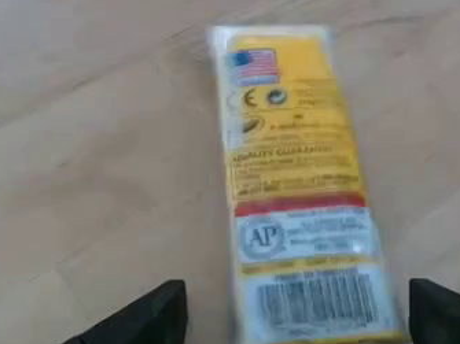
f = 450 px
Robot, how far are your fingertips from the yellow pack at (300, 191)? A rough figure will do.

Close to 3 cm.

